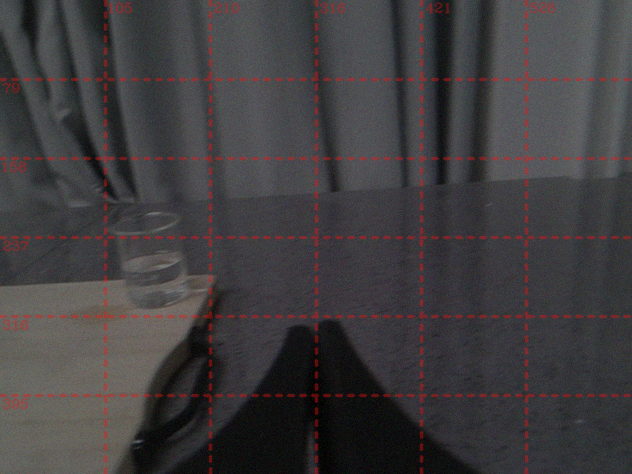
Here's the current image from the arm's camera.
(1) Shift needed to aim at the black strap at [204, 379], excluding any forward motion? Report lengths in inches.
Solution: Slide 2.6 inches to the left and 4.3 inches down.
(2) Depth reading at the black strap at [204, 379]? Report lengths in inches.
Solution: 11.0 inches or so.
